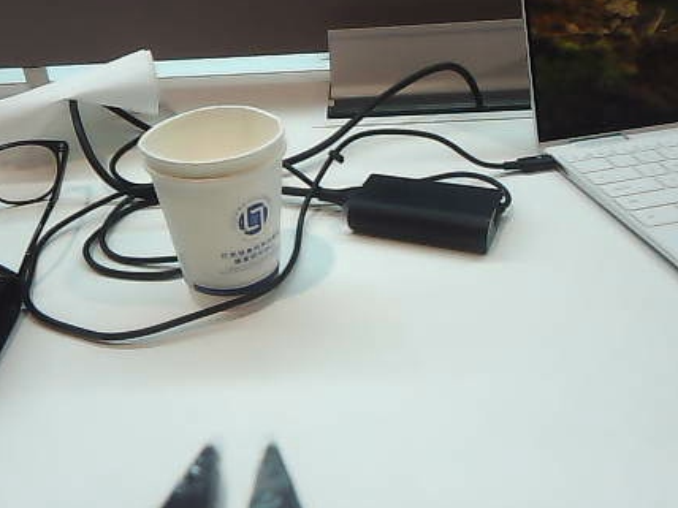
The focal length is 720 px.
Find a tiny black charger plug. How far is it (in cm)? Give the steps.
Location: (452, 216)
Edges: (348, 198), (497, 222)
Size in the image = sqrt((497 - 348)^2 + (222 - 198)^2) = 151 px
True size: about 9.3 cm
Depth = focal length * true size / size in the image = 720 * 9.3 / 151 = 44.3 cm
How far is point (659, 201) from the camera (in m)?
0.454
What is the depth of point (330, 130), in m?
0.613
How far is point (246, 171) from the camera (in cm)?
35.2
